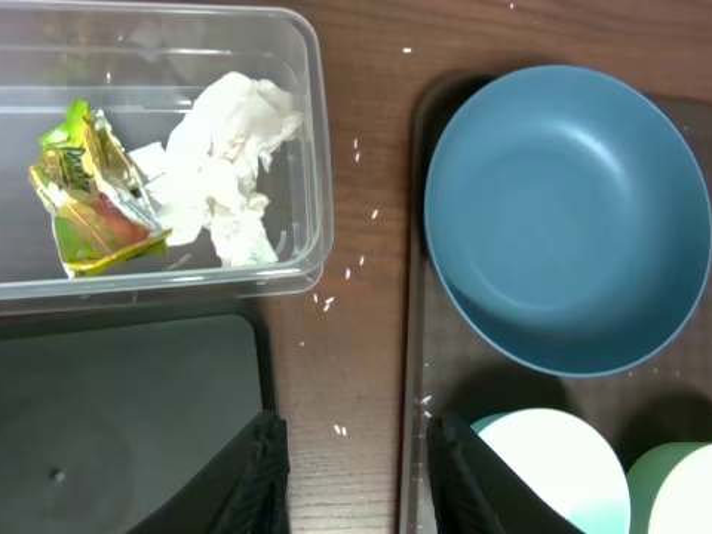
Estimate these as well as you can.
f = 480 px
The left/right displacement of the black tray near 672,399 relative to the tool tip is 0.236 m right.
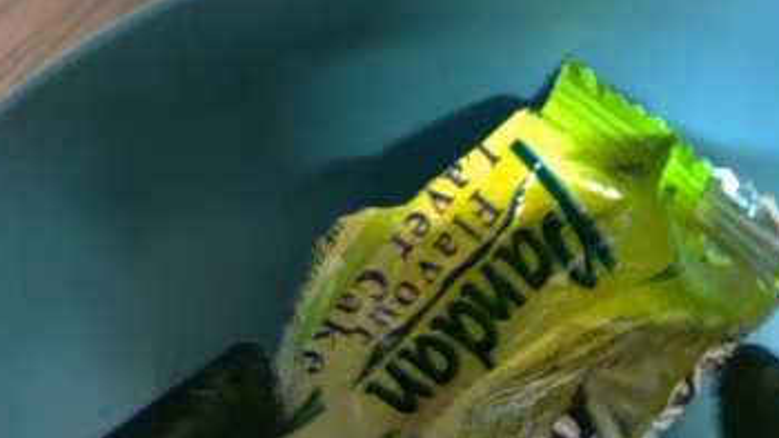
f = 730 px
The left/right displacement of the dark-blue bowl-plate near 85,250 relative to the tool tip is 0.059 m left.
